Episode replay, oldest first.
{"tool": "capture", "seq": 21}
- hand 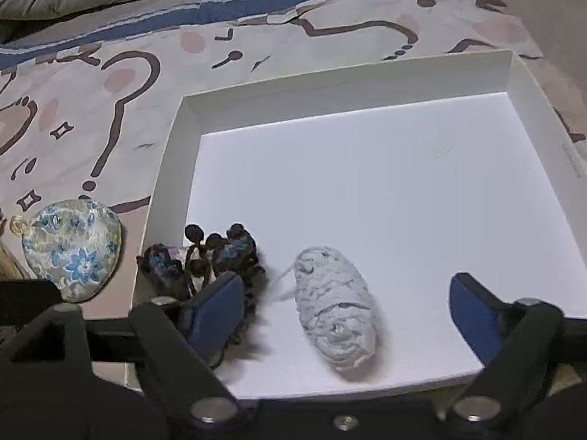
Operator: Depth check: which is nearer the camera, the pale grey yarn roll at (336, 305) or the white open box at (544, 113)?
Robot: The pale grey yarn roll.
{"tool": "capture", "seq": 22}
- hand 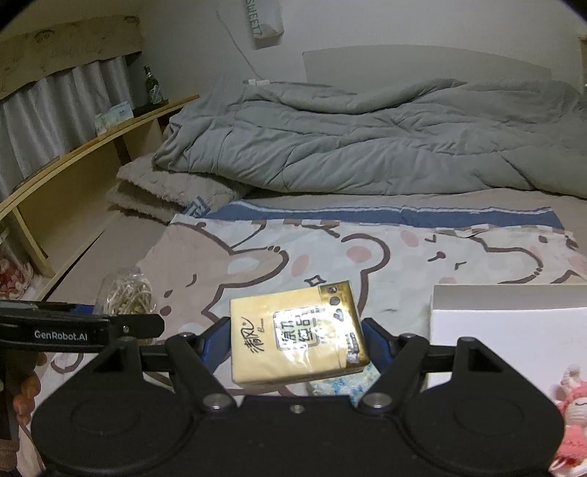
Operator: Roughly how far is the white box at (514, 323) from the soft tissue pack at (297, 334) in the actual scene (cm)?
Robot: About 35.8 centimeters.
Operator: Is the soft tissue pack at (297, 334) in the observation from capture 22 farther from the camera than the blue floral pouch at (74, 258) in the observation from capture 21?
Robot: No.
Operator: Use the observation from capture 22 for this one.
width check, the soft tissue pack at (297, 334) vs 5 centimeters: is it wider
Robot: Yes.
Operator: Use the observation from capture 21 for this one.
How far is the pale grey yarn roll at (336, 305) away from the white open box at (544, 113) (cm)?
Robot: About 23.2 centimeters.
